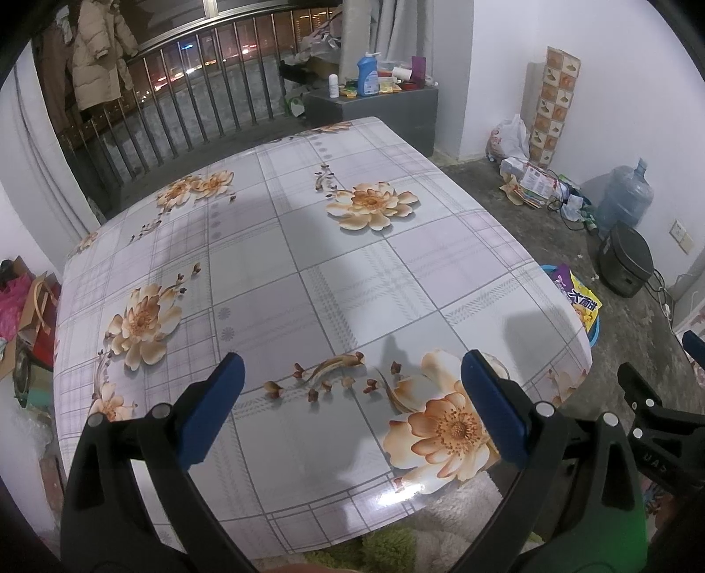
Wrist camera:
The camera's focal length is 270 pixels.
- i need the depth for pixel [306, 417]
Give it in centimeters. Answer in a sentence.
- The z-distance from the camera to pixel [306, 417] is 18.0 cm.
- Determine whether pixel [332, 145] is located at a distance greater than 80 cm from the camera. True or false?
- false
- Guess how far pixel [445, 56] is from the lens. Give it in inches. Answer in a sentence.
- The camera sees pixel [445, 56] at a depth of 37.5 in.
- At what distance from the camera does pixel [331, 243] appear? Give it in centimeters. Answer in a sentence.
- The range from the camera to pixel [331, 243] is 28.8 cm.
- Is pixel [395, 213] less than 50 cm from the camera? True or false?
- true
